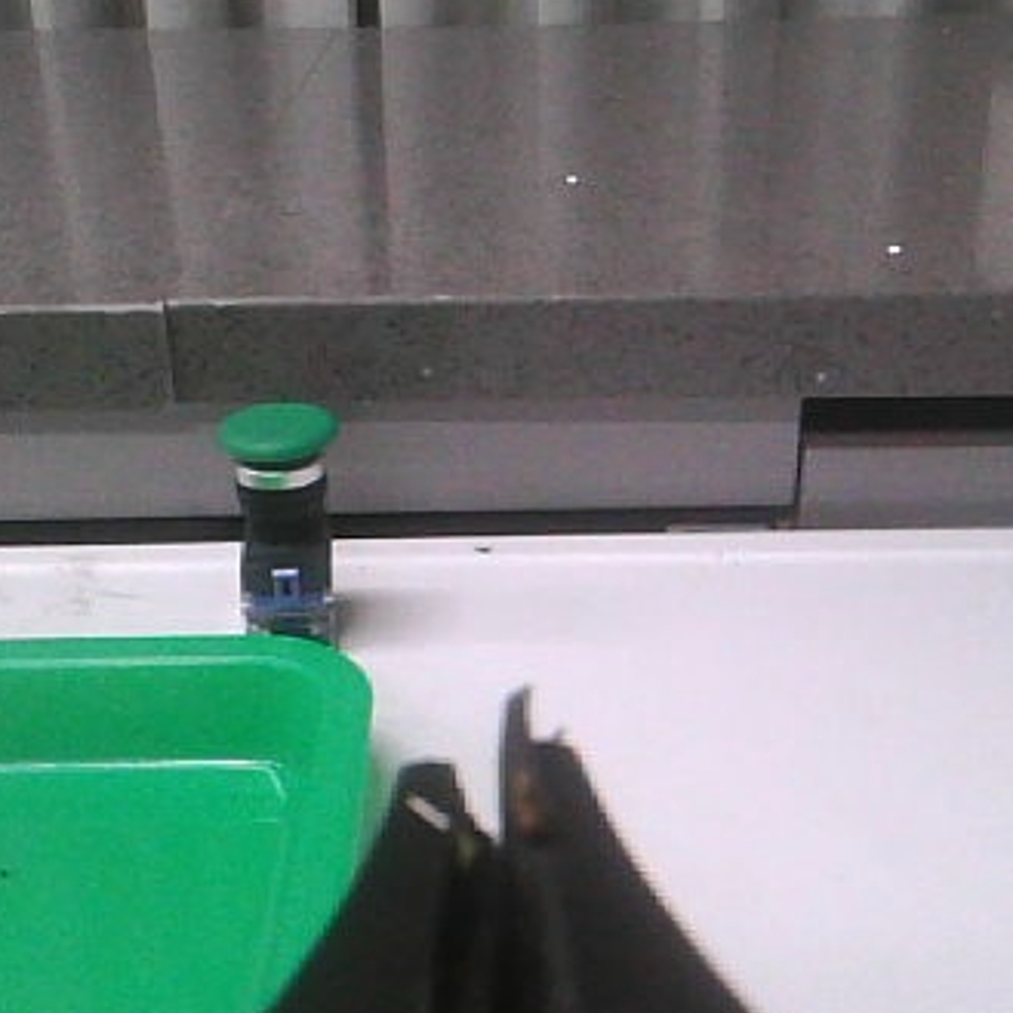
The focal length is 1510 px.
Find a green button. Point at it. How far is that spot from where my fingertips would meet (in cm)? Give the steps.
Where the fingertips would meet: at (504, 873), depth: about 11.7 cm
Green button: at (284, 432), depth: about 47.2 cm
Forward = object depth - fingertip depth = 47.2 - 11.7 = 35.5 cm
Right of the fingertips: about -5.9 cm
Down from the fingertips: about -4.0 cm
Distance = sqrt(forward^2 + right^2 + down^2) = sqrt(35.5^2 + (-5.9)^2 + (-4.0)^2) = 36.2 cm
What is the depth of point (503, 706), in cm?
46.5
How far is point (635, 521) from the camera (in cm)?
57.8
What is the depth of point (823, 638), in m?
0.50
